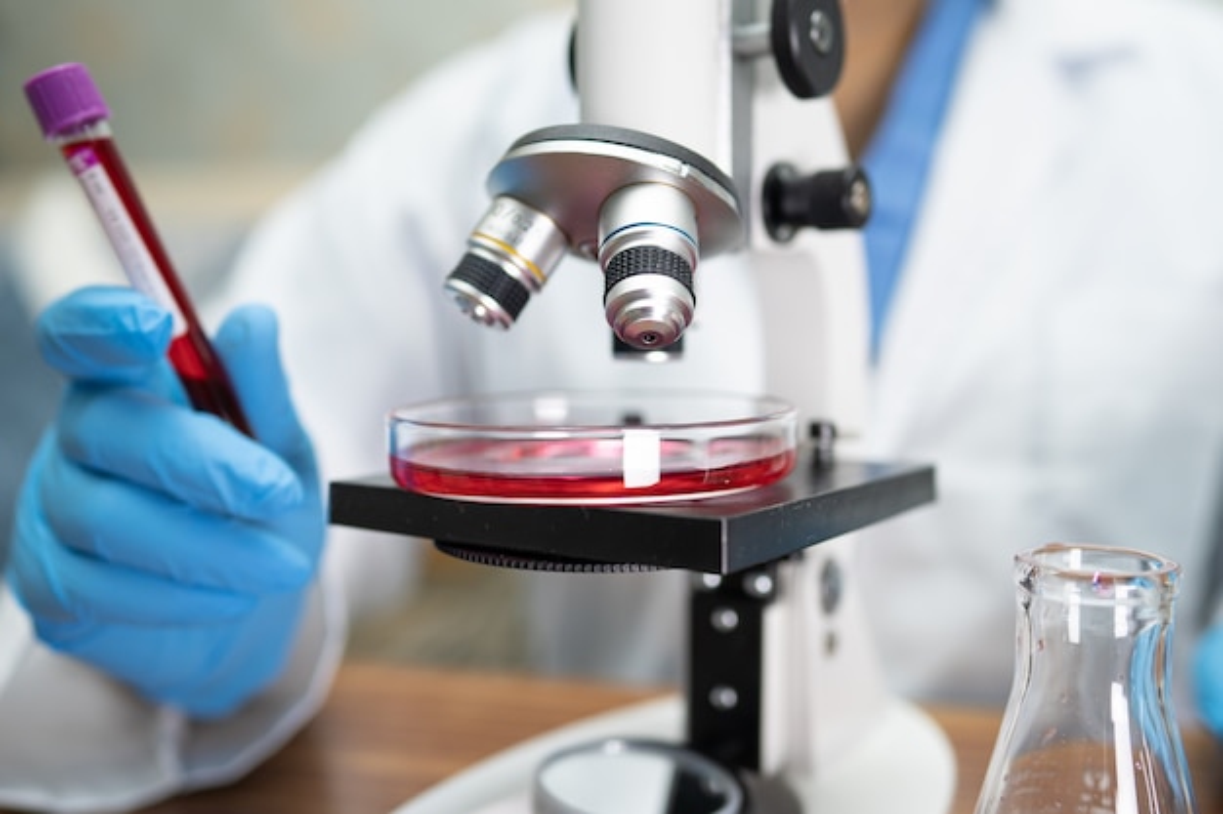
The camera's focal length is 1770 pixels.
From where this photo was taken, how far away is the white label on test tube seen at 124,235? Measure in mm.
Approximately 400 millimetres.
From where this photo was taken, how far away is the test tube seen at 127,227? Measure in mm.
Approximately 400 millimetres.
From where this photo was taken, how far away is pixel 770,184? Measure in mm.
Approximately 398 millimetres.
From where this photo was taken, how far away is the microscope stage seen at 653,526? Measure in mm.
Approximately 338 millimetres.
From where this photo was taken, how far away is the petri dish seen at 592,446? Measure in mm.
Approximately 358 millimetres.
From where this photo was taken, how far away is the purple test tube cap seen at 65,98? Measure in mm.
Approximately 383 millimetres.
